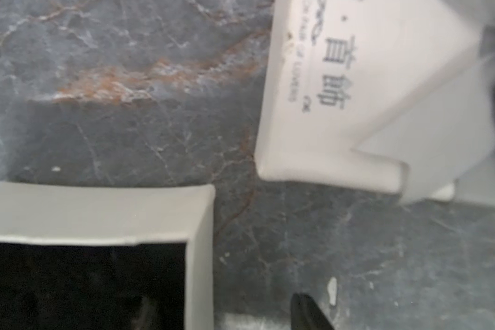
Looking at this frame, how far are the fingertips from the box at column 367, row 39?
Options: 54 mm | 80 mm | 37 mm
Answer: 80 mm
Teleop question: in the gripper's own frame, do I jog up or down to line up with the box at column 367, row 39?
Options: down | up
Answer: up
